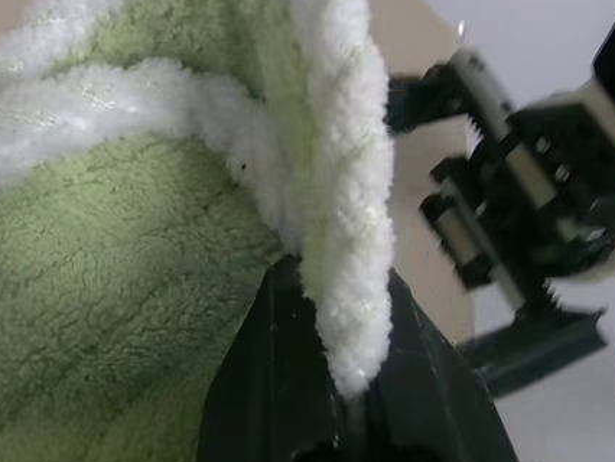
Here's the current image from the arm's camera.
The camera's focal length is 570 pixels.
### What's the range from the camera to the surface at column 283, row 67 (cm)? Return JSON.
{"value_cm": 8.0}

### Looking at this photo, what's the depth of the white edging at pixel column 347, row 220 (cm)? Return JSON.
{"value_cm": 6.4}

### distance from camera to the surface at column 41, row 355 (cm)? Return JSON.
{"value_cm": 8.2}

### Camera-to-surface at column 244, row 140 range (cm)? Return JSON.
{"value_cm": 9.4}

